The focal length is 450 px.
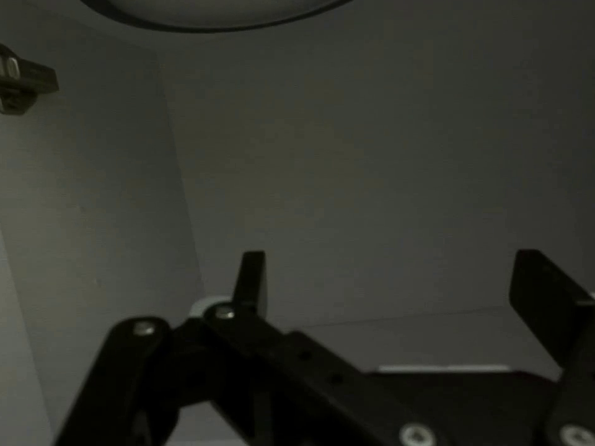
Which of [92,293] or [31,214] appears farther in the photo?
[92,293]

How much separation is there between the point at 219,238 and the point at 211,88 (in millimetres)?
185

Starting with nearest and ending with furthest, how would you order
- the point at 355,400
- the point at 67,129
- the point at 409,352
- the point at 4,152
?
the point at 355,400
the point at 4,152
the point at 67,129
the point at 409,352

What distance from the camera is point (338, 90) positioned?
1.686ft

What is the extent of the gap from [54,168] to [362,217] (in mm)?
315

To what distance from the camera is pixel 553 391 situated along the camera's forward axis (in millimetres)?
87

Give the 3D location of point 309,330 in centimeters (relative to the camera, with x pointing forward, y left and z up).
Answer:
(55.2, -1.5, -13.1)

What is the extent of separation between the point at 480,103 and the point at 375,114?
0.110 m

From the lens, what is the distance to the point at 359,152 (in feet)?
1.699

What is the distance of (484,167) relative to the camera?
0.487 m

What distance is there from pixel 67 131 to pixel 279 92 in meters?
0.238

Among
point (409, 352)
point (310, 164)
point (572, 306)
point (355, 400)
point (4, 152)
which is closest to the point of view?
point (355, 400)

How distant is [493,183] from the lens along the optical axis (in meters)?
0.488

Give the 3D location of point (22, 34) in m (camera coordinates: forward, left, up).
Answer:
(0.349, 0.208, 0.143)

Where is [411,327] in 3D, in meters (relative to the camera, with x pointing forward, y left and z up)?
(0.504, -0.127, -0.117)

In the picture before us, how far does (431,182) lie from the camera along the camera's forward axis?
50.3cm

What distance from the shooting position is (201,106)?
0.558 metres

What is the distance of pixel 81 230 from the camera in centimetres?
38.9

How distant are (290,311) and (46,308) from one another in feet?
0.952

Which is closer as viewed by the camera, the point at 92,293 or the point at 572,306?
the point at 572,306

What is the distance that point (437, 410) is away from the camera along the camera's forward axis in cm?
8.2

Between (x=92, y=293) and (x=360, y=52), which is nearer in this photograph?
(x=92, y=293)

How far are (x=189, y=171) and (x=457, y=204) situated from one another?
1.064ft
